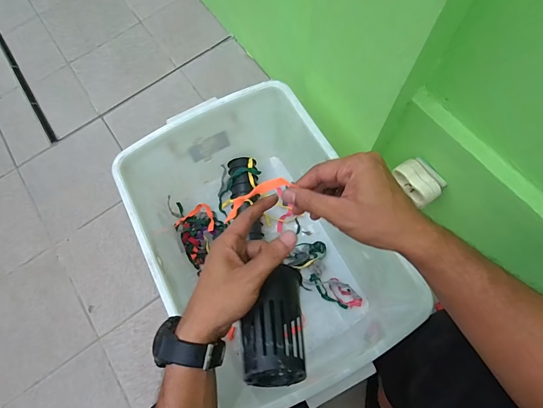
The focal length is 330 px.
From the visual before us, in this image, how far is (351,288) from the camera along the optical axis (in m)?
0.812

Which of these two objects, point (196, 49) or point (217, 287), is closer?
point (217, 287)

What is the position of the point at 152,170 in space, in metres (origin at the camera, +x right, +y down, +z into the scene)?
(-0.305, -0.084, 0.836)

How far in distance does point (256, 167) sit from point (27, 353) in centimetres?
76.9

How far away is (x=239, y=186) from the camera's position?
34.04 inches

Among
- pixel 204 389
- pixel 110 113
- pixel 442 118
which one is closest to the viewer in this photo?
pixel 204 389

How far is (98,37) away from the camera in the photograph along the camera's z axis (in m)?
1.179

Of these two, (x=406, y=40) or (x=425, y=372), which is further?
(x=406, y=40)

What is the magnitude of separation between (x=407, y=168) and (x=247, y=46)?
2.293 ft

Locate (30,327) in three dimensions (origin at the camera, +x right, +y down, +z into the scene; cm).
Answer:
(-63.7, 32.6, 84.9)

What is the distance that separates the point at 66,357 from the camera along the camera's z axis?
2.705ft

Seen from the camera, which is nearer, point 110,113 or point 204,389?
point 204,389

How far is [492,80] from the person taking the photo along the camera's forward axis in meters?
0.511

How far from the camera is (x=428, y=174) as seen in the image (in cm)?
67.9

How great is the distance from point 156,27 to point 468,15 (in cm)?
104.6

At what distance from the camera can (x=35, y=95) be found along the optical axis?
1.093 metres

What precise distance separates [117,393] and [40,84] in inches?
40.02

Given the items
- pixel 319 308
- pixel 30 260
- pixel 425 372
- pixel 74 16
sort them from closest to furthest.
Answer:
pixel 425 372 < pixel 319 308 < pixel 30 260 < pixel 74 16

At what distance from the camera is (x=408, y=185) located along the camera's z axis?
693 millimetres

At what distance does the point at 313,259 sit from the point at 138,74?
846mm

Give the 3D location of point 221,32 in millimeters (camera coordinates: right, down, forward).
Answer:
(-173, -588, 1139)

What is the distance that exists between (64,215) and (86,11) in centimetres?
81.6

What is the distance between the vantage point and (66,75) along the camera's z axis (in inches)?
44.13
